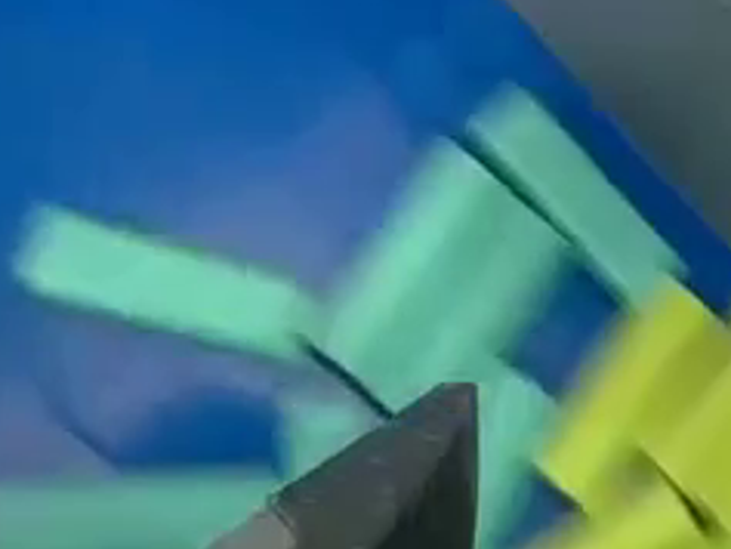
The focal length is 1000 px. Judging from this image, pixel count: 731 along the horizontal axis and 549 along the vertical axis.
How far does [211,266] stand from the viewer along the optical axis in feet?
0.977

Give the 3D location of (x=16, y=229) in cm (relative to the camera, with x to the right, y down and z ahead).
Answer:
(-9.5, -1.3, 30.1)

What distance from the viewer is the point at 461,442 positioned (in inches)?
3.56

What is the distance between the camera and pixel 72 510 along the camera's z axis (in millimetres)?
280

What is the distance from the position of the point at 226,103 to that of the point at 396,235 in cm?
6.7

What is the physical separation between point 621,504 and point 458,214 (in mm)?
102

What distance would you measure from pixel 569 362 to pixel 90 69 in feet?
0.552

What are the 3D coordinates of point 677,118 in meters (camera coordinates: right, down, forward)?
(0.097, -0.049, 0.299)

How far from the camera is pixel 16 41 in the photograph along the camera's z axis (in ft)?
1.019

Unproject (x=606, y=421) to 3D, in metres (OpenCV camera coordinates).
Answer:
(0.074, 0.045, 0.299)

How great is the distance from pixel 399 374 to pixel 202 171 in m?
0.085

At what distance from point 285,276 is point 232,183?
0.109 ft

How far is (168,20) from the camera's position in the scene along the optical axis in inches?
12.57

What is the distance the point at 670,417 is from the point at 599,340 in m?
0.033

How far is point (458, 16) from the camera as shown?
1.087ft

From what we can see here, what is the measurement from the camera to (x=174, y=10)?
1.051 ft

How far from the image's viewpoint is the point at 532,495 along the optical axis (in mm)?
299

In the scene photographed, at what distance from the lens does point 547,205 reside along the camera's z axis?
1.028 ft
